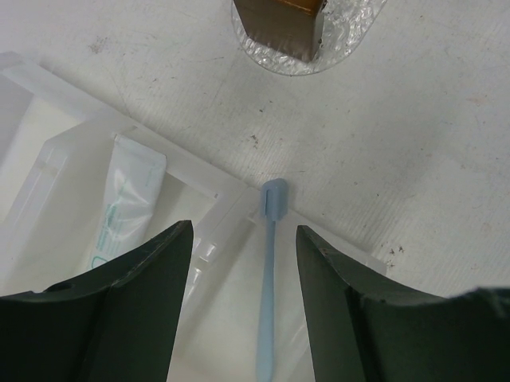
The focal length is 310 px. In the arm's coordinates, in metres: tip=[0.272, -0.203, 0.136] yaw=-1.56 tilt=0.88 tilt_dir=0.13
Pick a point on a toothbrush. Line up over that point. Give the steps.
Toothbrush: at (275, 190)
Spot straight below the gripper: (263, 217)
Gap right in the image ≈ 0.009 m
Gap up in the image ≈ 0.019 m
Image right, in the arm's axes = (cos(yaw), sin(yaw)) = (cos(-1.56), sin(-1.56)) = (0.011, -1.000)
Image up, in the arm's axes = (-sin(yaw), cos(yaw)) = (1.000, 0.011)
Move = gap right × image right + gap up × image up = 0.009 × (0.011, -1.000) + 0.019 × (1.000, 0.011) = (0.019, -0.009) m
New position = tip + move = (0.272, -0.203) + (0.019, -0.009) = (0.291, -0.212) m
Distance to move = √(0.019² + (-0.009)²) = 0.021 m
Lined up already (within 0.02 m)? 0.021 ≥ 0.02, so no
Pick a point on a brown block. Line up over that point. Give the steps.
Brown block: at (288, 25)
Spot straight below the gripper: (263, 217)
Gap right in the image ≈ 0.017 m
Gap up in the image ≈ 0.127 m
Image right, in the arm's axes = (cos(yaw), sin(yaw)) = (cos(-1.56), sin(-1.56)) = (0.011, -1.000)
Image up, in the arm's axes = (-sin(yaw), cos(yaw)) = (1.000, 0.011)
Move = gap right × image right + gap up × image up = 0.017 × (0.011, -1.000) + 0.127 × (1.000, 0.011) = (0.127, -0.016) m
New position = tip + move = (0.272, -0.203) + (0.127, -0.016) = (0.399, -0.219) m
Distance to move = √(0.127² + (-0.016)²) = 0.128 m
Lined up already (within 0.02 m)? 0.128 ≥ 0.02, so no
